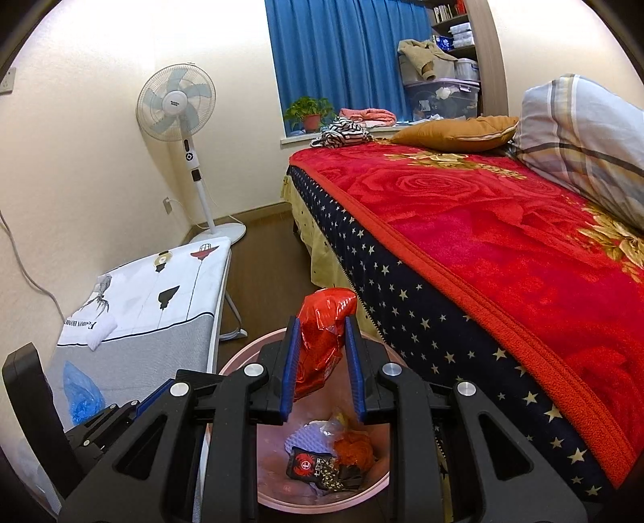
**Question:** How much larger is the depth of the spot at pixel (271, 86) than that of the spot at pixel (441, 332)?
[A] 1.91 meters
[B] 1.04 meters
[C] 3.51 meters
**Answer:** [B]

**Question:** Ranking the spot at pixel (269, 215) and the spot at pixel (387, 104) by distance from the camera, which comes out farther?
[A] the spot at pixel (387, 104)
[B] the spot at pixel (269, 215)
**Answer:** [A]

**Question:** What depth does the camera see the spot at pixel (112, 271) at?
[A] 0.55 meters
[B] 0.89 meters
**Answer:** [A]

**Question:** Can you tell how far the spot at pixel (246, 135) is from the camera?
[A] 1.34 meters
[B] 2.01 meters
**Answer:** [A]

